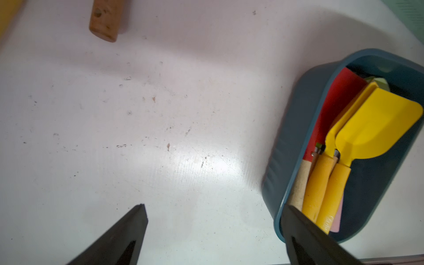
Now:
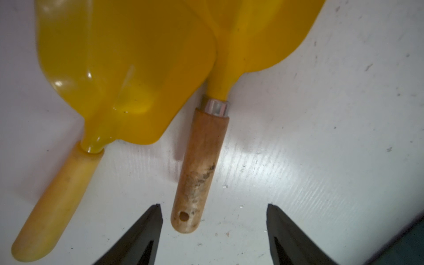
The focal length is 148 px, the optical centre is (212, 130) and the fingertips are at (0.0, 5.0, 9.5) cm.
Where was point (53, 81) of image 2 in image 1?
out of view
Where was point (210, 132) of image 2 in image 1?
out of view
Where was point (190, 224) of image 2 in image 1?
[103, 22]
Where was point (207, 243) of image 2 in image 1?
[136, 111]
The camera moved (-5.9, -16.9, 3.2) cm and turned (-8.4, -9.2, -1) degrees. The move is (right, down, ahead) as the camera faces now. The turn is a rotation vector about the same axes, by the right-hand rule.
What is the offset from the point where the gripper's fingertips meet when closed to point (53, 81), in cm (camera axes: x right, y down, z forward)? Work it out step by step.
Same point in image 1: out of view, so can't triangulate
Depth by eye ≈ 8.2 cm
Right of the camera ≈ -8.8 cm
Down from the camera ≈ -2.5 cm
From the fingertips = (right, down, depth) - fingertips = (-8.8, -2.5, 8.2) - (0.0, 5.0, 9.5) = (-8.8, -7.5, -1.3) cm
Between the fingers? no
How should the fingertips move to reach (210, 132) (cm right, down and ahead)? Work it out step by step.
Same point in image 1: out of view, so can't triangulate
Depth by eye ≈ 8.4 cm
Right of the camera = (x - centre x) * depth / focal length = (210 - 212) * 8.4 / 148 = -0.1 cm
Down from the camera = (y - centre y) * depth / focal length = (132 - 130) * 8.4 / 148 = 0.1 cm
From the fingertips = (right, down, depth) - fingertips = (-0.1, 0.1, 8.4) - (0.0, 5.0, 9.5) = (-0.1, -4.9, -1.1) cm
Between the fingers? no
